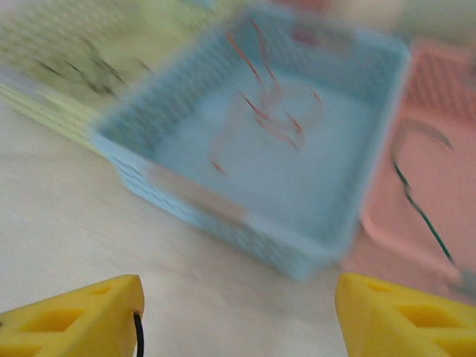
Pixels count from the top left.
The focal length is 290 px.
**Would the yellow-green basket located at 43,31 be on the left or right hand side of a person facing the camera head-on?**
right

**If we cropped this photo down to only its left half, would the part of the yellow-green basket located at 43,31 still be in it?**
yes

